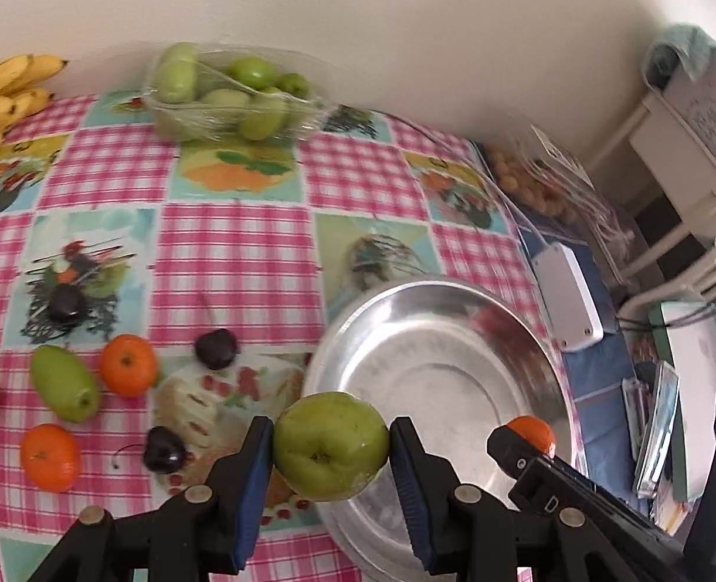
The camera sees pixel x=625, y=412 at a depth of 35 centimetres.
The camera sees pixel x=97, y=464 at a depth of 15 centimetres.
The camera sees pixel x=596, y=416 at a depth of 32 centimetres.
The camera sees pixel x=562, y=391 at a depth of 27 centimetres.
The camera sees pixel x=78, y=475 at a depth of 15 centimetres.
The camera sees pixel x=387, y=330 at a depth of 27 centimetres.
